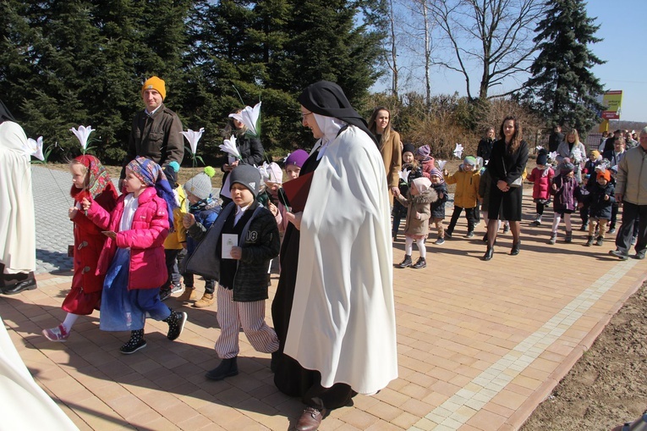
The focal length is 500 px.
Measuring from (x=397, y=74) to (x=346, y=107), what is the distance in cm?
3685

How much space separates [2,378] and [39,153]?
4.01 metres

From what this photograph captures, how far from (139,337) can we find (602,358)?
403 centimetres

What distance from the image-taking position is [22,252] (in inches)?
221

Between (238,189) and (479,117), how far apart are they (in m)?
26.9

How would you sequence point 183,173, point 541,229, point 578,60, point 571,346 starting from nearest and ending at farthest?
1. point 571,346
2. point 541,229
3. point 183,173
4. point 578,60

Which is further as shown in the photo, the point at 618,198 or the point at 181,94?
the point at 181,94

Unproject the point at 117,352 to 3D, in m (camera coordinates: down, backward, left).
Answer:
(1.17, -4.30, 1.76)

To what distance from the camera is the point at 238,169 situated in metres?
3.75

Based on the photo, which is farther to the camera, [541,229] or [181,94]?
[181,94]

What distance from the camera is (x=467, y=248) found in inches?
340

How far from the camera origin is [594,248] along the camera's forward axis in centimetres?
887

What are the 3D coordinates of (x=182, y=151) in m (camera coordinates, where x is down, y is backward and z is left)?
(-0.71, -5.56, 1.56)

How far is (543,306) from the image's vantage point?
5.65m

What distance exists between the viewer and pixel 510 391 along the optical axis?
373cm

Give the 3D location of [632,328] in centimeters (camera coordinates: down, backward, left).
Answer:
(113, -509, -311)

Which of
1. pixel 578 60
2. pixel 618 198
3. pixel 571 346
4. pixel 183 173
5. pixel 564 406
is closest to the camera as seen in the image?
pixel 564 406

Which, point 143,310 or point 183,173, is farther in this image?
point 183,173

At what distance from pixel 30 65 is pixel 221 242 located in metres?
21.7

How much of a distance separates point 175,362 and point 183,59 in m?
21.7

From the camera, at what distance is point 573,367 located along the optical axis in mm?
4219

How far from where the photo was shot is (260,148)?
6.06 metres

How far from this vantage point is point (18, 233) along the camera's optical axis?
560 cm
